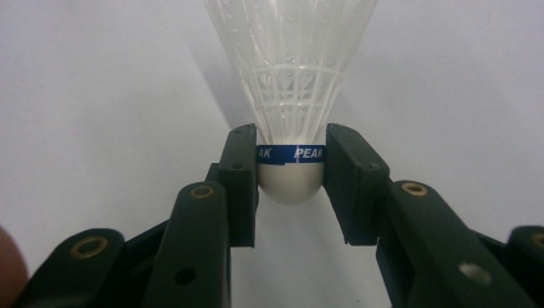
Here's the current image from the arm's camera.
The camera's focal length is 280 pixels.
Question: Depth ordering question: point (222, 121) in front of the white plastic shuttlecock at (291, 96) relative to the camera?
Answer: No

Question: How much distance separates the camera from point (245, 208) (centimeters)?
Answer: 7.8 cm, roughly.

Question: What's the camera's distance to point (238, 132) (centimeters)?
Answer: Close to 10.4 cm.

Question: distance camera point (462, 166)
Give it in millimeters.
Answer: 137 mm from the camera.

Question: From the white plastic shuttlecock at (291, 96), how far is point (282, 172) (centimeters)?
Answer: Close to 2.3 cm.

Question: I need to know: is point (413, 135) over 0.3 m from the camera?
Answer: No

